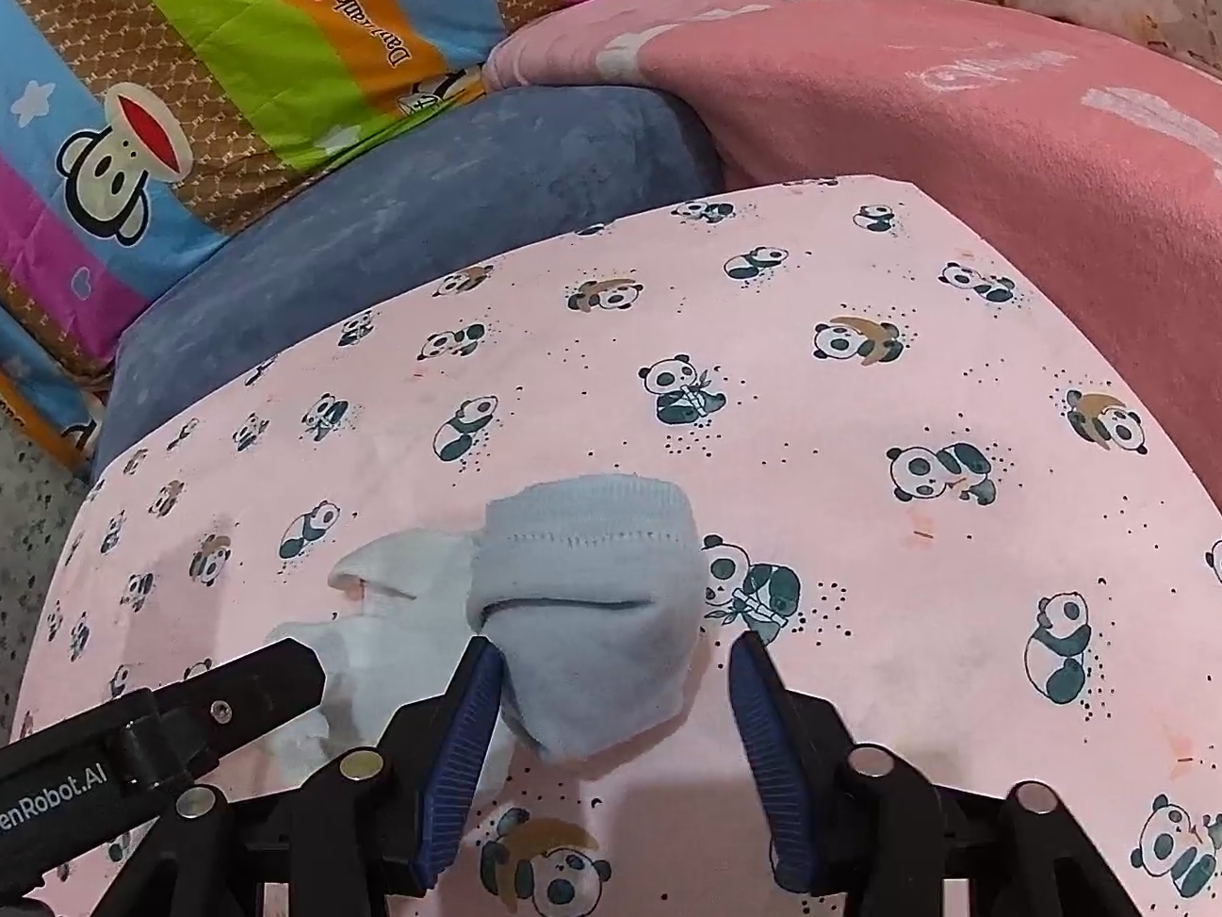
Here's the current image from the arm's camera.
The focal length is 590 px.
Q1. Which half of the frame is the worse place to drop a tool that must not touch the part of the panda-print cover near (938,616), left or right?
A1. right

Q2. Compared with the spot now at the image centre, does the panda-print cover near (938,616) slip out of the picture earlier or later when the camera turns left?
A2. earlier

